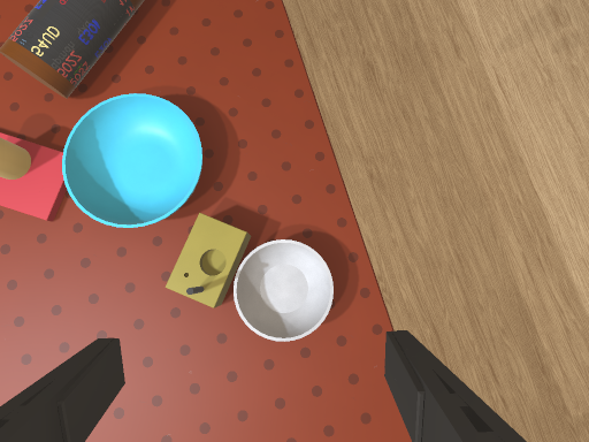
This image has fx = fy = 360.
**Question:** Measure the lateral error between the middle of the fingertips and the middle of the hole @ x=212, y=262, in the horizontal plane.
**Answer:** 7.3 cm

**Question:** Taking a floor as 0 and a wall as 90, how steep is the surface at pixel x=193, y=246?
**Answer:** 0°

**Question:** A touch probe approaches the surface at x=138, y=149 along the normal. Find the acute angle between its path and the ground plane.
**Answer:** 90°

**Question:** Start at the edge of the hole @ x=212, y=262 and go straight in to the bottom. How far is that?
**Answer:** 1.0 cm

